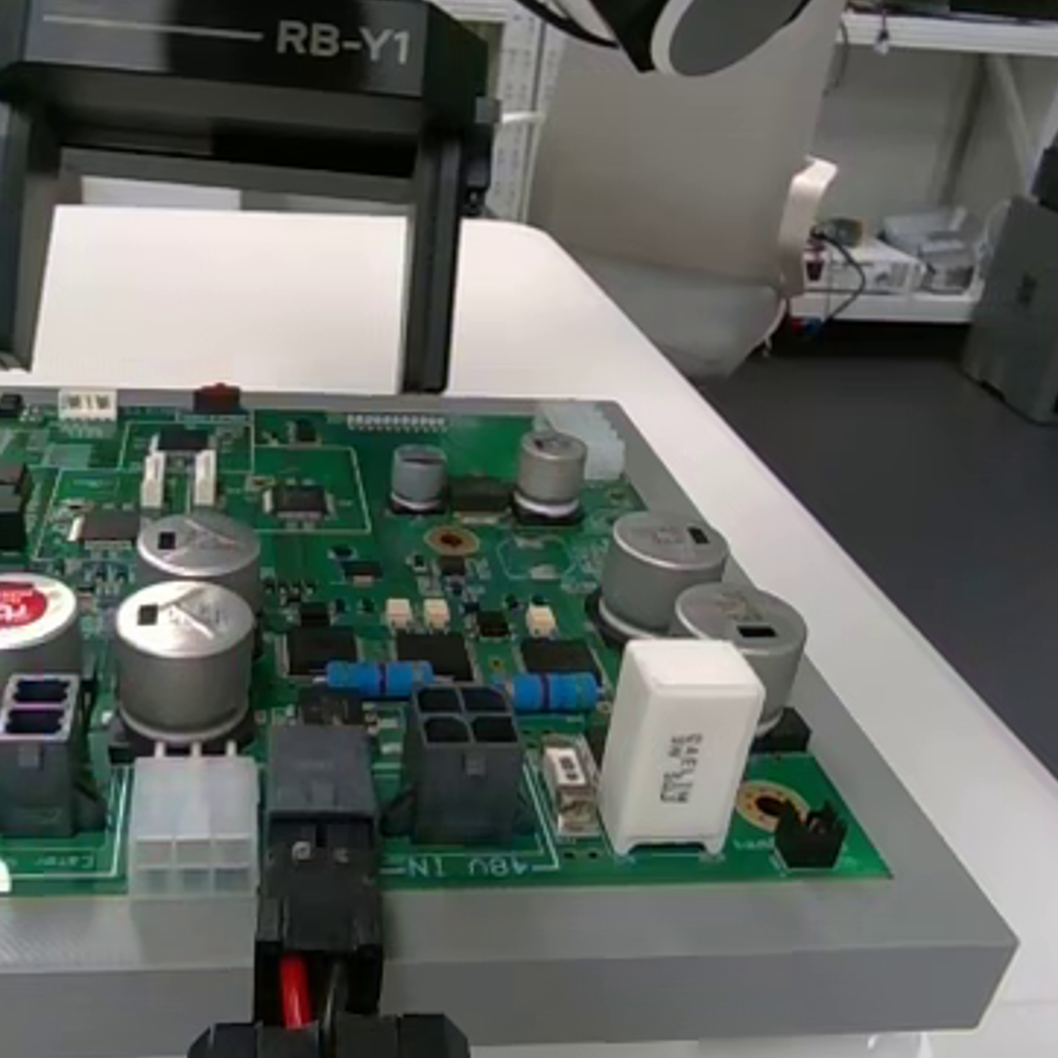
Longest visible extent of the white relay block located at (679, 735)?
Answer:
2.5 cm.
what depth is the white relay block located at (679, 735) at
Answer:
13.0 cm.
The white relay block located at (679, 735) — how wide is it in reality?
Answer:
1.5 cm.
